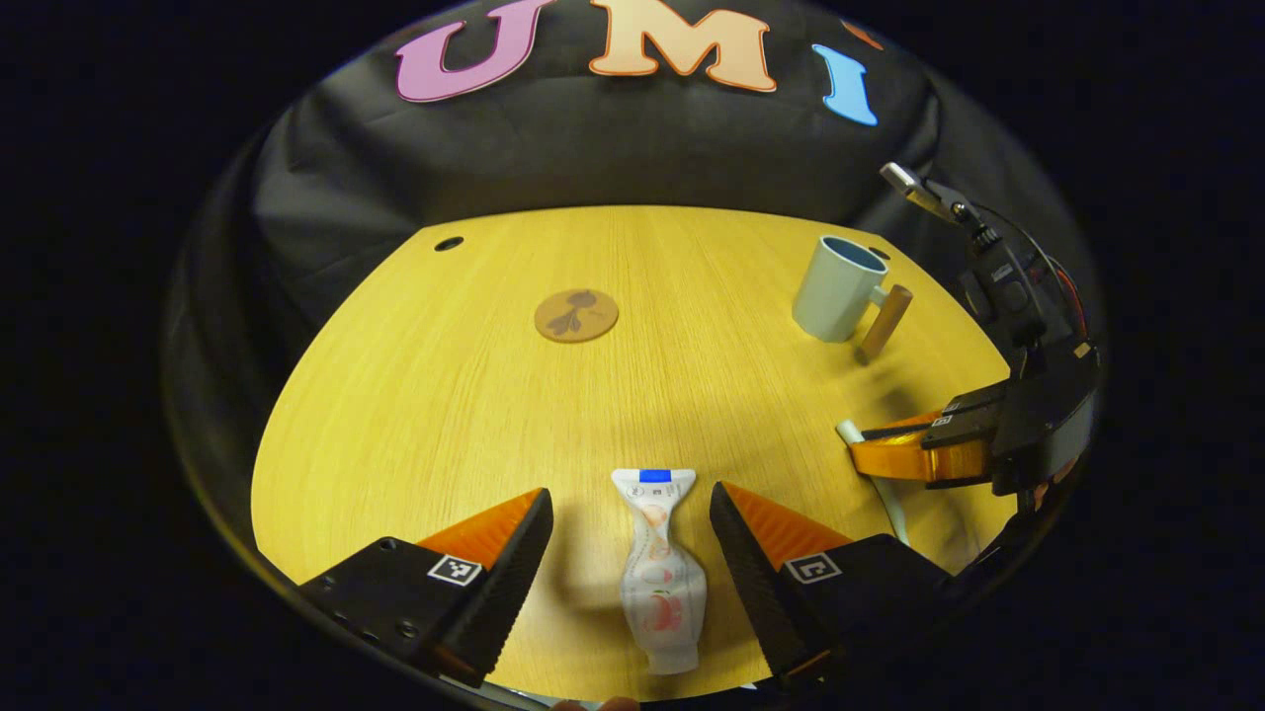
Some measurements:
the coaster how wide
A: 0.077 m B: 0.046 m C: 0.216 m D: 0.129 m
A
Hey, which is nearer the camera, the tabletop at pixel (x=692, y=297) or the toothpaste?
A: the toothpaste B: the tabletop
A
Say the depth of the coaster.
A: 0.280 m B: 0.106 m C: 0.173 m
A
